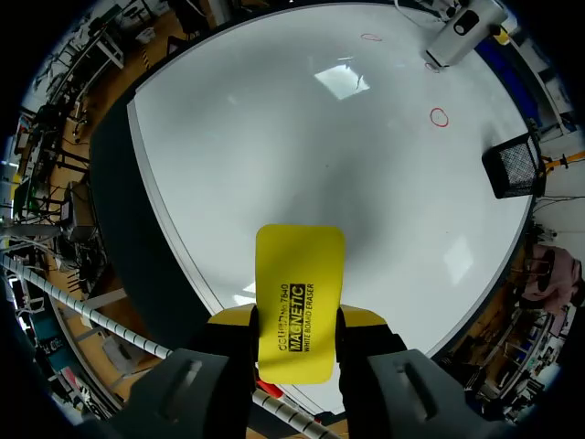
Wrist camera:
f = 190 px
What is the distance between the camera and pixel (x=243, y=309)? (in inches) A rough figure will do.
4 inches
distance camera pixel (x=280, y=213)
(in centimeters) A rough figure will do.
17 centimeters
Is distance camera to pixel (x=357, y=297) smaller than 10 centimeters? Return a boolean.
false
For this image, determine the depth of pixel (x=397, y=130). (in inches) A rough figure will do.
7 inches
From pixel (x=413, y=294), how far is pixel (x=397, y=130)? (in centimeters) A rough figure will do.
18 centimeters
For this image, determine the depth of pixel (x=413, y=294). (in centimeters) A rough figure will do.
17 centimeters
